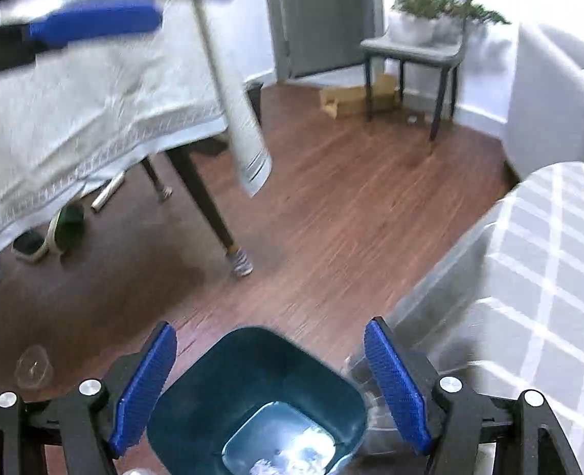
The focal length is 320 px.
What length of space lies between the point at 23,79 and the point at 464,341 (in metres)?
0.507

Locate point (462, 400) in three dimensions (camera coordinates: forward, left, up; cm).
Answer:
(6.6, -4.6, -4.2)

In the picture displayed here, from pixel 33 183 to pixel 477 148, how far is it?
1.595 m

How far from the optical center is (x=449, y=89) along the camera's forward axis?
136.0 centimetres

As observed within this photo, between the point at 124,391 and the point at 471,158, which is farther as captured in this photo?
the point at 471,158

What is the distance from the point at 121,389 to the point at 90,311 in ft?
2.991

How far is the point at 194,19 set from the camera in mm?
374

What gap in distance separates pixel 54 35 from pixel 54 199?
364mm

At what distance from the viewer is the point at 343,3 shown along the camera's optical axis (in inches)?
78.90

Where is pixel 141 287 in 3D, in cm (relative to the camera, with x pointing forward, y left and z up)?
(83.0, 43.5, -14.7)

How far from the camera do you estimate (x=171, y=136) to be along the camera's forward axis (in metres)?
0.451

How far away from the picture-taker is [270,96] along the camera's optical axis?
1924mm

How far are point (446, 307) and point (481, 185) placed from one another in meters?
1.066

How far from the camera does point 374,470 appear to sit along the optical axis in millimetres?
340

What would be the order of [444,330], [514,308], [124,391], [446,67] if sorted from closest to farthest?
1. [124,391]
2. [514,308]
3. [444,330]
4. [446,67]

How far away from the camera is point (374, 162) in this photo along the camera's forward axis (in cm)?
120.6

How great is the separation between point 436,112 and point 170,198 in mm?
1122

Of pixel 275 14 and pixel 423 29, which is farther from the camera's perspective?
pixel 275 14

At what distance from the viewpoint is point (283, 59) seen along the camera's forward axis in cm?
207.8

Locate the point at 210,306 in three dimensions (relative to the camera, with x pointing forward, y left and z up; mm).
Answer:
(770, 205, -177)

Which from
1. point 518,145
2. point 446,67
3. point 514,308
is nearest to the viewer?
point 514,308

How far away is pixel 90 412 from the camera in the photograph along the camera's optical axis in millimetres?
58

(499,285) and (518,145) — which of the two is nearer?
(499,285)
